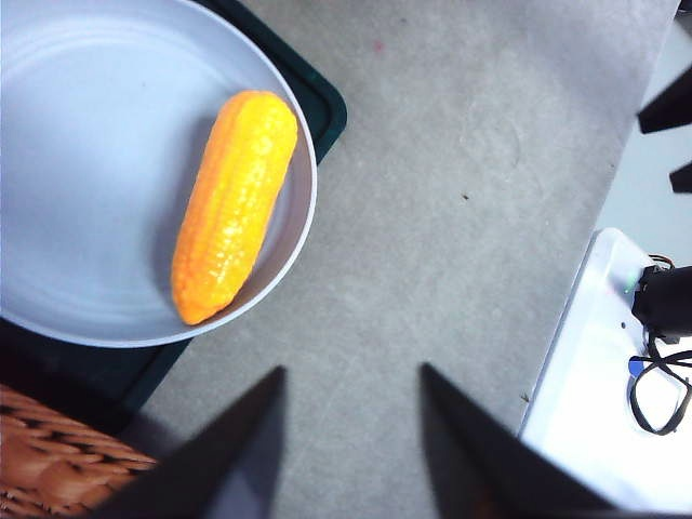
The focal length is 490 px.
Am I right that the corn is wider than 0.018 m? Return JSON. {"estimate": true}
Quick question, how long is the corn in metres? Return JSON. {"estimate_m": 0.135}
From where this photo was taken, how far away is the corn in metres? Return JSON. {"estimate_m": 0.259}
